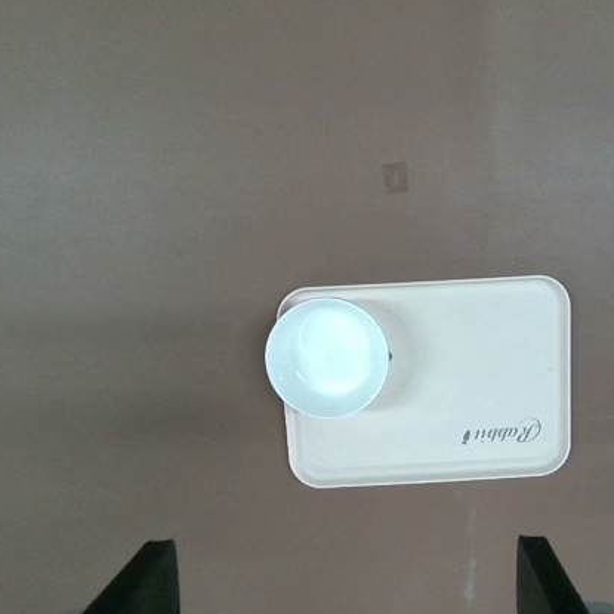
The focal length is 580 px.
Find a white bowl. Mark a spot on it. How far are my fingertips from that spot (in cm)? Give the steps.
Where the fingertips would meet: at (350, 548), depth ≈ 16.4 cm
White bowl: at (327, 348), depth ≈ 59.2 cm
Ahead = object depth − fingertip depth = 59.2 − 16.4 = 42.8 cm
Right of the fingertips ≈ -5.0 cm
Down from the fingertips ≈ -4.5 cm
Total distance = √(ahead² + right² + down²) = √(42.8² + (-5.0)² + (-4.5)²) = 43.3 cm
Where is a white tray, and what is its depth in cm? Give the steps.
Pixel: (472, 406)
Edges: (422, 283), (432, 481)
Size in pixels = √((432 − 422)² + (481 − 283)²) = 198 px
True size ≈ 21.8 cm
Depth = focal length × true size ÷ size in pixels = 580 × 21.8 ÷ 198 = 63.9 cm
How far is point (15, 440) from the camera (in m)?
0.622
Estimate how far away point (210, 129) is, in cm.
57.3
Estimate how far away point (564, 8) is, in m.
0.558
